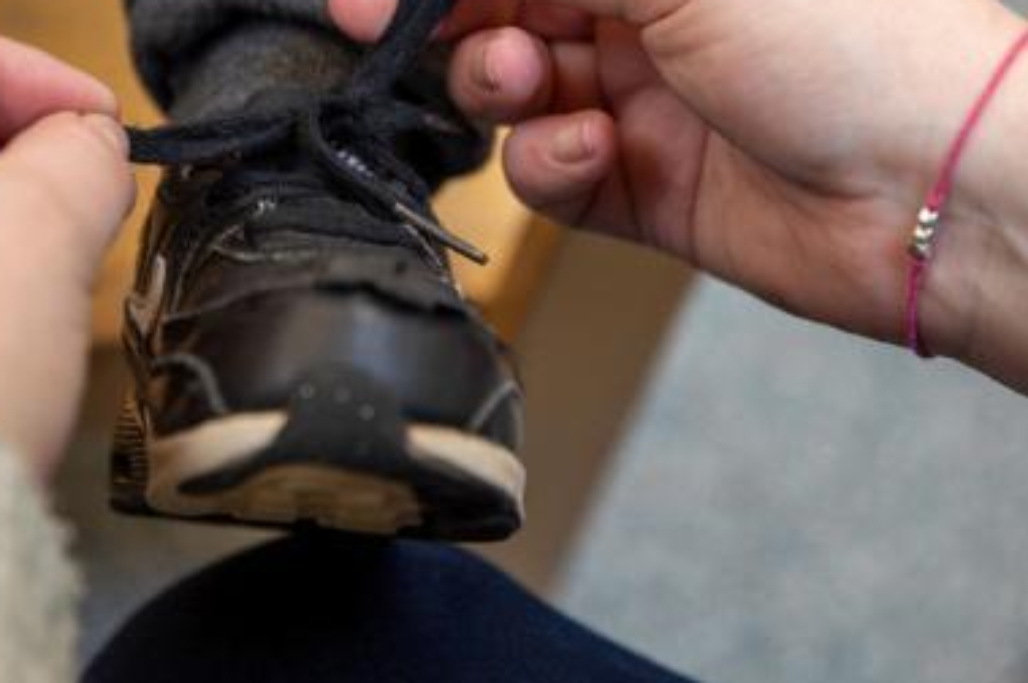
The overall length of the shoelace aglet at 440,234 works out to 26 millimeters.
From the lens, the white rubber sole at 313,478 is about 513 millimeters away.
To grasp the shoelace aglet at 440,234, the gripper must open about 3 millimeters.
Relative to the camera, the shoelace aglet at 440,234 sits at a depth of 597 millimeters.
In the real scene, the shoelace aglet at 440,234 and the white rubber sole at 313,478 are separated by 99 millimeters, point to point.
